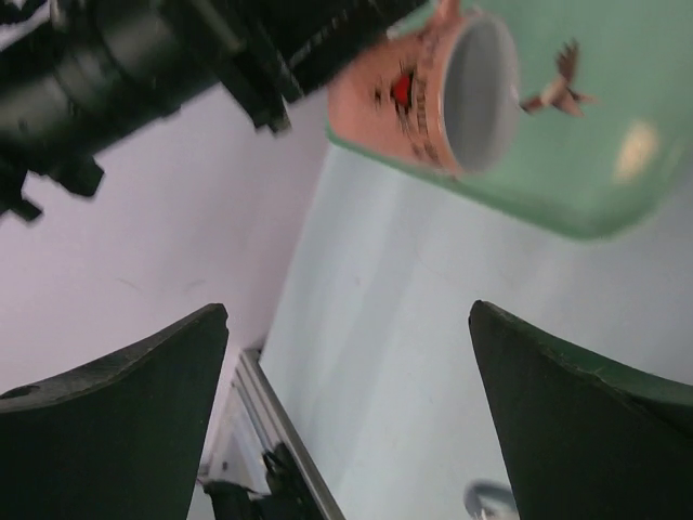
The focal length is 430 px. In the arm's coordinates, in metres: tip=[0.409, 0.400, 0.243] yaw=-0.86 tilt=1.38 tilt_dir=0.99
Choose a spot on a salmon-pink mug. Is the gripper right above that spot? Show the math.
Salmon-pink mug: pixel (427, 98)
Going straight down, the gripper lands at: (631, 354)
Gap right in the picture ≈ 0.023 m (as if seen from straight overhead; perspective puts the point's pixel left of the landing spot)
Gap up in the picture ≈ 0.088 m
Picture right, in the arm's axes = (cos(yaw), sin(yaw)) = (cos(-0.86), sin(-0.86)) = (0.652, -0.758)
Picture up, in the arm's axes = (-sin(yaw), cos(yaw)) = (0.758, 0.652)
Move = gap right × picture right + gap up × picture up = 0.023 × (0.652, -0.758) + 0.088 × (0.758, 0.652) = (0.082, 0.040) m
New position = tip + move = (0.409, 0.400) + (0.082, 0.040) = (0.491, 0.440) m
Length of the move = √(0.082² + 0.040²) = 0.091 m
Lined up (within 0.02 m)? 0.091 ≥ 0.02, so no
